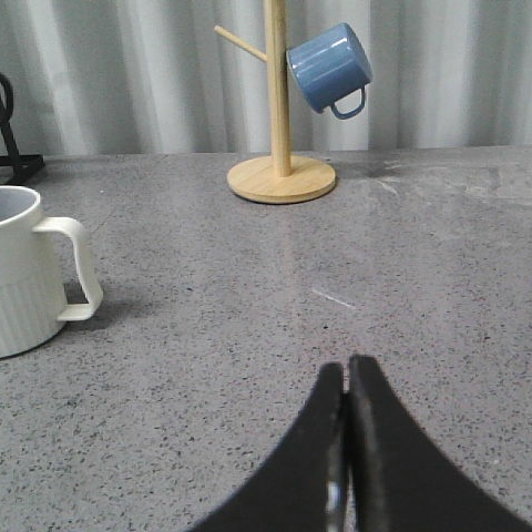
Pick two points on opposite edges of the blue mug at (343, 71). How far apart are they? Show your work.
Physical size: about 7.7 cm
Edges: (303, 92), (367, 59)
Apparent size = sqrt((367 - 303)^2 + (92 - 59)^2) = 72 px
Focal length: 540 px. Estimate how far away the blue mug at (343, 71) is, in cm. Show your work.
Distance = focal length * physical size / apparent size = 540 * 7.7 / 72 = 57.8 cm
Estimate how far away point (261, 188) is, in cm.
60.2
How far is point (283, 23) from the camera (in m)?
0.55
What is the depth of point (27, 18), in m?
0.67
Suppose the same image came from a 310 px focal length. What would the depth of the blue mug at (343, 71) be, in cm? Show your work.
Distance = focal length * physical size / apparent size = 310 * 7.7 / 72 = 33.2 cm
